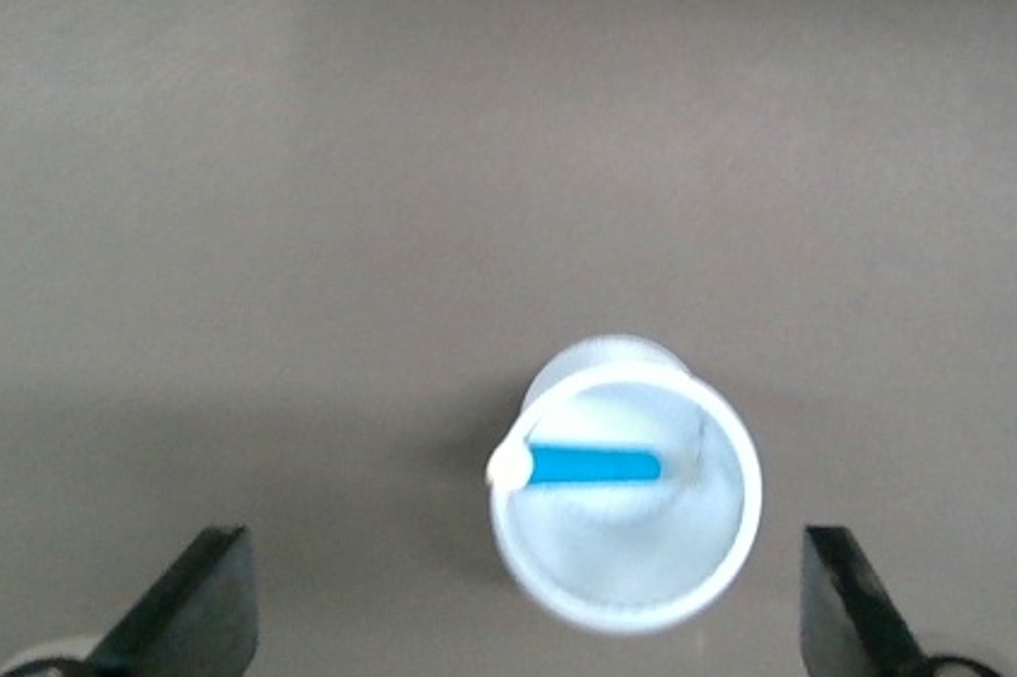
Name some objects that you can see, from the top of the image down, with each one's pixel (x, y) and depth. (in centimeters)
1. blue plastic stick: [550, 463]; 31.8 cm
2. white plastic cup: [596, 557]; 35.4 cm

